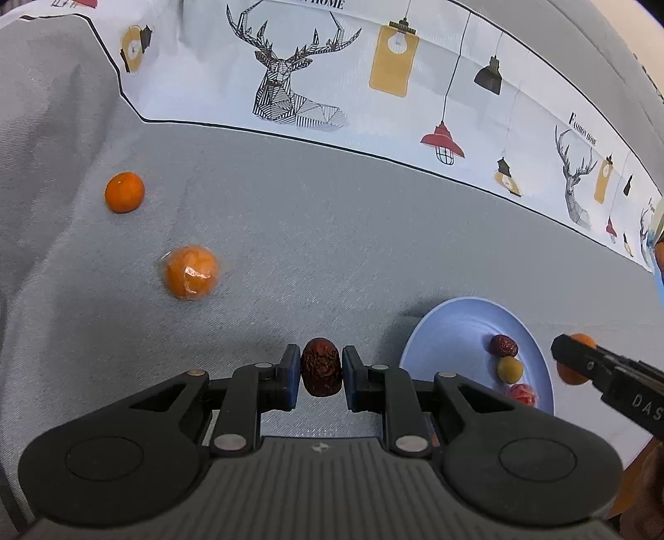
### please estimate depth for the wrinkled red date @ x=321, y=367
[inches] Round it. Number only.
5

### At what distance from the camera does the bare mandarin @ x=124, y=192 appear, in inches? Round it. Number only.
9

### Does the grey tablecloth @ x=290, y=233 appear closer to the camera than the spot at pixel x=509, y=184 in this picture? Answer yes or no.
Yes

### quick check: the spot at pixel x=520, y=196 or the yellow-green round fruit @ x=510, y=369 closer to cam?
yellow-green round fruit @ x=510, y=369

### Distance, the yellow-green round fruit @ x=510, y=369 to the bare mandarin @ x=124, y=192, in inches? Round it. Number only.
15

